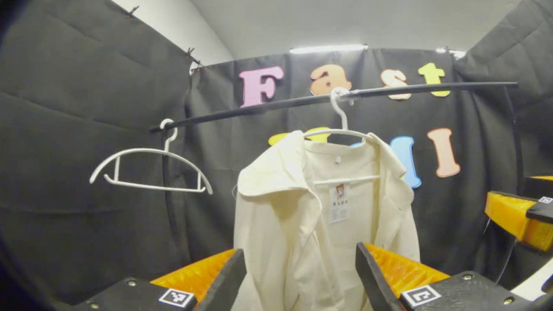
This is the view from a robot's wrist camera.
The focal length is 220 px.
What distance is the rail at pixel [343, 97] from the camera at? 389 mm
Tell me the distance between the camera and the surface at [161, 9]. 1110 mm
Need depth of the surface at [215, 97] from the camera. 1248 mm
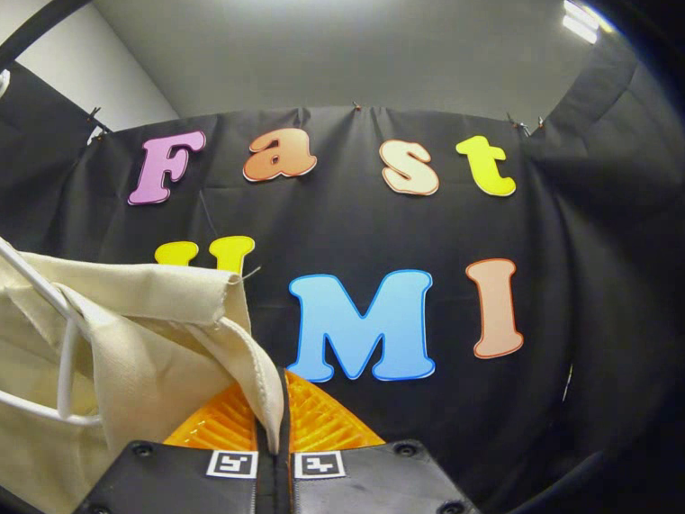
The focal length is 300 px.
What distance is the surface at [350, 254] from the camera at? 713 mm
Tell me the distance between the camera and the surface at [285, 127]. 875 mm
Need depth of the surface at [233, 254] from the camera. 699 mm
